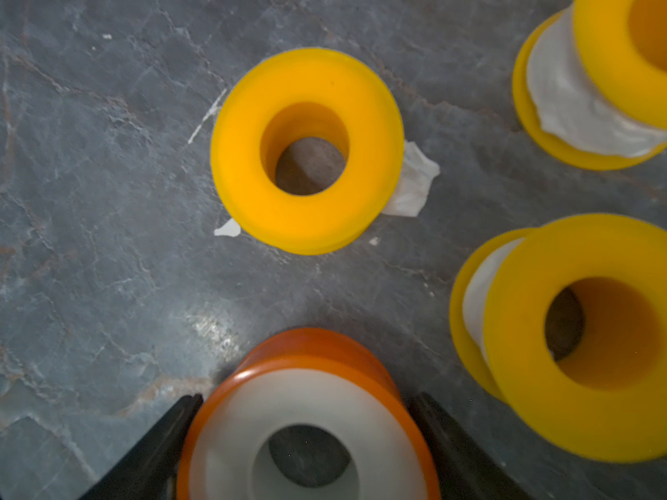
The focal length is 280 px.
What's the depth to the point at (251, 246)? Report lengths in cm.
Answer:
Approximately 10.5 cm.
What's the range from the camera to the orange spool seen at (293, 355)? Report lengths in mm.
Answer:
Approximately 74 mm.
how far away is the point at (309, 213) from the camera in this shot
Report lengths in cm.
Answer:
Approximately 8.2 cm.
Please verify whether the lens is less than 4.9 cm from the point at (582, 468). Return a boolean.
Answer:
False
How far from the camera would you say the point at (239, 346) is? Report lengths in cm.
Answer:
Approximately 10.3 cm.
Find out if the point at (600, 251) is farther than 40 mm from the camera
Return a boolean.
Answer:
True
